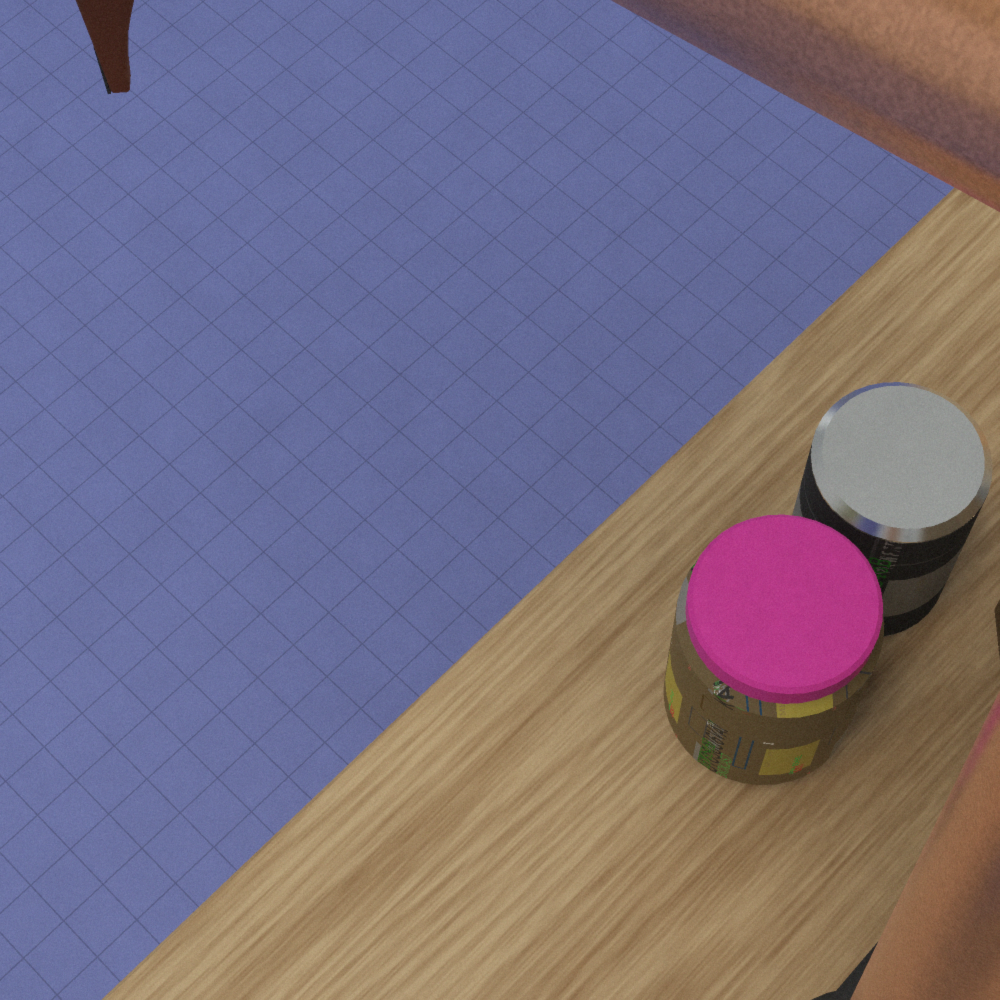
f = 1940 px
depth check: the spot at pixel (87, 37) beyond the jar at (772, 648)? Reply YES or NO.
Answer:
YES
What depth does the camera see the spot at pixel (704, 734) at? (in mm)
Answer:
812 mm
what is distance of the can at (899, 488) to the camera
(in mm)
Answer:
785 mm
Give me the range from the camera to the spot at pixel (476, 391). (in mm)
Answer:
1769 mm
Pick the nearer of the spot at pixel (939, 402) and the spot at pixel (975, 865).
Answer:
The spot at pixel (975, 865)
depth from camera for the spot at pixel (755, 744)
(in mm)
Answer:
793 mm
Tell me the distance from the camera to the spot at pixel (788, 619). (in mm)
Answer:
759 mm
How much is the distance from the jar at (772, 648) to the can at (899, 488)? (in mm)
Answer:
89 mm
